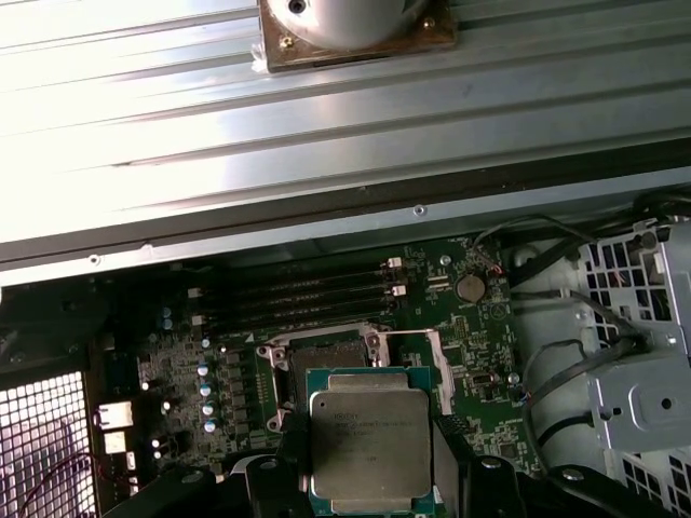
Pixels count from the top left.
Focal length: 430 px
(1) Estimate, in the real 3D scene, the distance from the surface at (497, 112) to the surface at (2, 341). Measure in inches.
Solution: ~13.7in
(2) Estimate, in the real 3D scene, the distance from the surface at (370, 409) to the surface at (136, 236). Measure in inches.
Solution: ~4.7in
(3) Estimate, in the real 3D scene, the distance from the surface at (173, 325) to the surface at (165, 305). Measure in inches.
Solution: ~0.6in
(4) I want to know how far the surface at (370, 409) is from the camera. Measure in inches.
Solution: ~6.0in
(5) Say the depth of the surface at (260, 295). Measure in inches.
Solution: ~12.8in
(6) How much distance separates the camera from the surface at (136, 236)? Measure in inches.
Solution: ~7.1in
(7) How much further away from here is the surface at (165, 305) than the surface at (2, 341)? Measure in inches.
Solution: ~4.8in
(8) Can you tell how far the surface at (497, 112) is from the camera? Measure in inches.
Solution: ~13.1in
